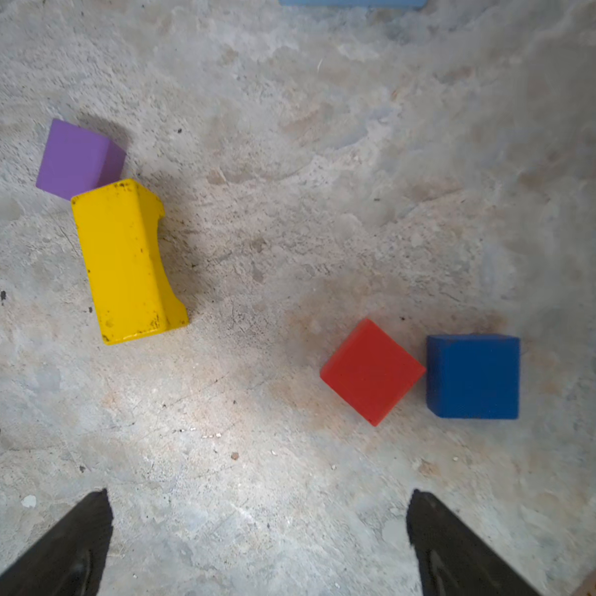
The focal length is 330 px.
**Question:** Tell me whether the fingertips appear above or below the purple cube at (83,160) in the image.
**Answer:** below

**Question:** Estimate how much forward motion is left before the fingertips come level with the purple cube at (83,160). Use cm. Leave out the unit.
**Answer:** 10.0

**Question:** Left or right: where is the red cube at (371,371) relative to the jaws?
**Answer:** right

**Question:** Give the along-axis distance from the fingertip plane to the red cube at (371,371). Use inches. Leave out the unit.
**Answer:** 2.0

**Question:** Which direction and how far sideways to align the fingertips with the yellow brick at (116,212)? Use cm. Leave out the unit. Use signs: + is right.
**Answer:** -5.4

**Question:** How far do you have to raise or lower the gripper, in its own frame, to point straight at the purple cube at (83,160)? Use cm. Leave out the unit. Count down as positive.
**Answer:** -8.1

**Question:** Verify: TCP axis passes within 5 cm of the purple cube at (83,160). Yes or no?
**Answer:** no

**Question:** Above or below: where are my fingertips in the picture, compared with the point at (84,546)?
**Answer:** above

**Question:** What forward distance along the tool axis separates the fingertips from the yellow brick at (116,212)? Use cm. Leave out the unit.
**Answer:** 7.6

